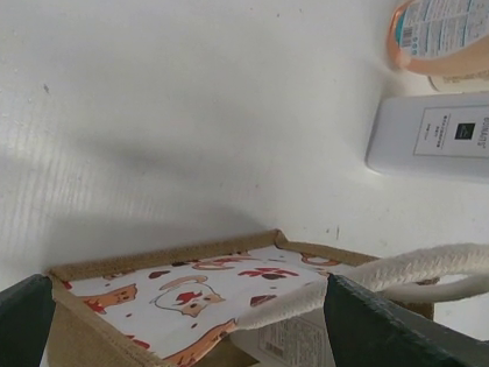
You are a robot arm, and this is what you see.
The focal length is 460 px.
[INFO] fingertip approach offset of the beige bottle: 29.7 cm.
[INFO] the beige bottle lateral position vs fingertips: 24.9 cm to the right.
